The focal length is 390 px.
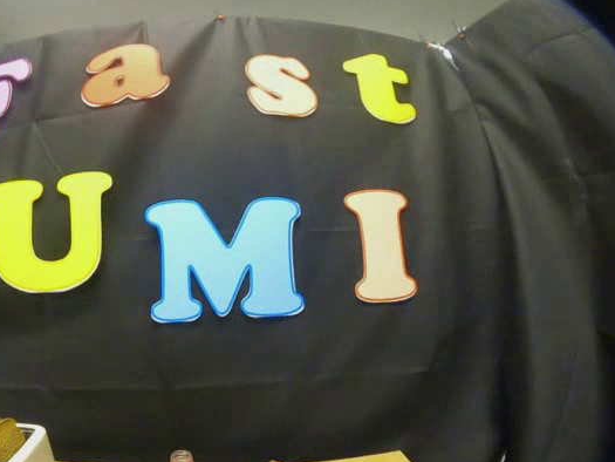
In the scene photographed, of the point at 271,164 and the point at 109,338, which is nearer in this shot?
the point at 109,338

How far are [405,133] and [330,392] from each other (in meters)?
0.781

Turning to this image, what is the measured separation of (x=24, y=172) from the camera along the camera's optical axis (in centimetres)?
68.4

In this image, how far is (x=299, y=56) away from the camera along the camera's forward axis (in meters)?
0.973

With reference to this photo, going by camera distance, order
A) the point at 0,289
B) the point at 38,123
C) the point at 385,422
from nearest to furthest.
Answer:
the point at 0,289
the point at 38,123
the point at 385,422

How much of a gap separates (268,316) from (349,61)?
84.4 centimetres

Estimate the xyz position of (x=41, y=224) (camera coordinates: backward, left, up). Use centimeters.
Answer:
(-68.5, 57.5, 4.3)

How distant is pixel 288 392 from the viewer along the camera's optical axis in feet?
2.573

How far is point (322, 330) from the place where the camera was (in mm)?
832

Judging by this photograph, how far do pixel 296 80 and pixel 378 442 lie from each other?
1065 mm

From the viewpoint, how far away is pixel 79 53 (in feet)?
2.585

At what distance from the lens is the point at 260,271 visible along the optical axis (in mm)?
818

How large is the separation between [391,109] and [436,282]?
0.528 meters

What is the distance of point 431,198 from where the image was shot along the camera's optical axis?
985 millimetres

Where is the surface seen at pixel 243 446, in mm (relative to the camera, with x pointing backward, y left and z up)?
(-733, 115, -557)

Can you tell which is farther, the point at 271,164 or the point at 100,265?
the point at 271,164

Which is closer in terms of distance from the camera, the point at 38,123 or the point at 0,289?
the point at 0,289

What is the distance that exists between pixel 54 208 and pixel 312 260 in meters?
0.601

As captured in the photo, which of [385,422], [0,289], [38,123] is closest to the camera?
[0,289]

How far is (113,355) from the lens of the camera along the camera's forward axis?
0.683 metres

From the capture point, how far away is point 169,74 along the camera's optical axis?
0.854 m

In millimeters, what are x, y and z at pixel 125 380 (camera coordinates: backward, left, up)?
(-681, 383, -366)

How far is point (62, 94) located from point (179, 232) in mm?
517
